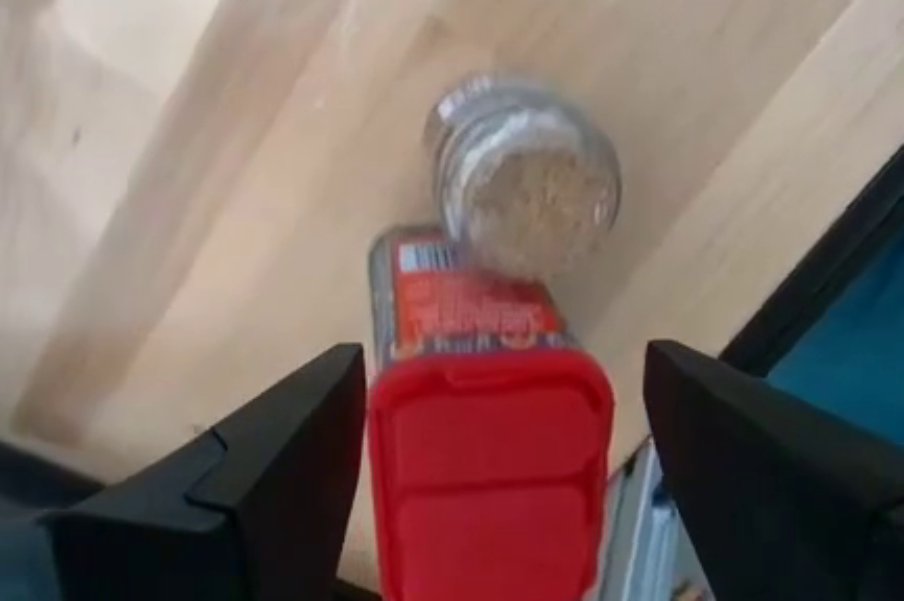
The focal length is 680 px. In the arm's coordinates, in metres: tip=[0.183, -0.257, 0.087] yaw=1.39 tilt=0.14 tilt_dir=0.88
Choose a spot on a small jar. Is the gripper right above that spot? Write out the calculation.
Small jar: at (527, 184)
Spot straight below the gripper: (430, 193)
Offset right in the picture ≈ 0.011 m
Offset up in the picture ≈ 0.021 m
Picture right, in the arm's axes = (cos(yaw), sin(yaw)) = (cos(1.39), sin(1.39)) = (0.180, 0.984)
Picture up, in the arm's axes = (-sin(yaw), cos(yaw)) = (-0.984, 0.180)
Move = offset right * picture right + offset up * picture up = 0.011 * (0.180, 0.984) + 0.021 * (-0.984, 0.180) = (-0.019, 0.015) m
New position = tip + move = (0.183, -0.257) + (-0.019, 0.015) = (0.164, -0.242) m
Distance to move = sqrt((-0.019)^2 + 0.015^2) = 0.024 m
Lined up (within 0.02 m)? 0.024 >= 0.02, so no
